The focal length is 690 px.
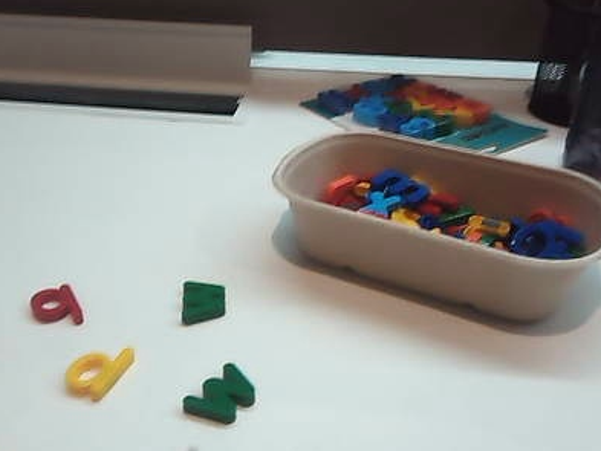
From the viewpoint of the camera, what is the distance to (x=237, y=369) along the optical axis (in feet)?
1.056

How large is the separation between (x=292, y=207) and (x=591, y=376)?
0.566 feet

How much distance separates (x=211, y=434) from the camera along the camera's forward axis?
297 mm

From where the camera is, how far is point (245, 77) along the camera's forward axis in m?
0.680

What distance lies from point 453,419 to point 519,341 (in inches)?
2.73

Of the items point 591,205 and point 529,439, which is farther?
point 591,205

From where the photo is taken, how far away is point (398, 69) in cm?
71.8

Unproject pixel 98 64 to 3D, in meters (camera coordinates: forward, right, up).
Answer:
(0.690, -0.203, 0.161)

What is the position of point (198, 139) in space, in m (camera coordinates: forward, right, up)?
(0.565, -0.084, 0.070)

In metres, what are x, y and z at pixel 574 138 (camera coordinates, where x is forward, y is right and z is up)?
(0.487, 0.187, 0.060)

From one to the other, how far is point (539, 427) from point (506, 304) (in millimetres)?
70

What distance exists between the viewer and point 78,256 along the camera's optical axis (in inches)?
16.21

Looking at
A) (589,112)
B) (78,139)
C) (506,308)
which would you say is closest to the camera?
(506,308)

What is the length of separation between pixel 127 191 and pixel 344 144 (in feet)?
0.512

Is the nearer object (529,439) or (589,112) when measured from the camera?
(529,439)

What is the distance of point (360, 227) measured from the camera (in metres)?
0.369

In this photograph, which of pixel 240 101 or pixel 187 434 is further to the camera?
pixel 240 101

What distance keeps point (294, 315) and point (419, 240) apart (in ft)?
0.251

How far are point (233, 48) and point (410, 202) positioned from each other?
0.322 metres

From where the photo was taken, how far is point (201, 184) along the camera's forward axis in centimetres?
49.7

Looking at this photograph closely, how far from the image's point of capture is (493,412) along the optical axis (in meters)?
0.314

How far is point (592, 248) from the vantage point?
0.373m

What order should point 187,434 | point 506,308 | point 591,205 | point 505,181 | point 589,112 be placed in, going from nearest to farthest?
point 187,434 < point 506,308 < point 591,205 < point 505,181 < point 589,112
